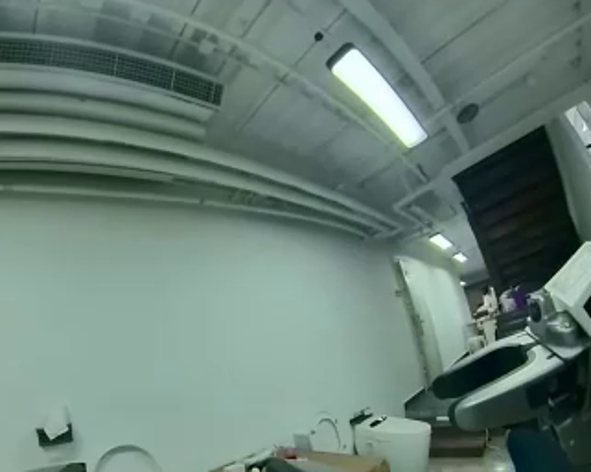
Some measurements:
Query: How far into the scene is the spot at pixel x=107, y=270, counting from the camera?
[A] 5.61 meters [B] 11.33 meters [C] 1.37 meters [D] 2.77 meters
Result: C
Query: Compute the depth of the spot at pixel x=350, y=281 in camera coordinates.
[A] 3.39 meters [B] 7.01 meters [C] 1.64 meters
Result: A
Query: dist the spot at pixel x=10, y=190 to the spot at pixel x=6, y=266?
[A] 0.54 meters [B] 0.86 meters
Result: A
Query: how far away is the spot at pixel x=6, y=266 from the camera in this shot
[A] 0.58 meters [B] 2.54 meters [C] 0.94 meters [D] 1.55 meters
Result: C
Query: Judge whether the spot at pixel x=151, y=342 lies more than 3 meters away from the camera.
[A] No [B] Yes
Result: A
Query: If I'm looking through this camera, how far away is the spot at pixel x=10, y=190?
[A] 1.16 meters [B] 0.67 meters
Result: A
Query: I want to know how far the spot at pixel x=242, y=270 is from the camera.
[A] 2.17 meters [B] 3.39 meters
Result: A
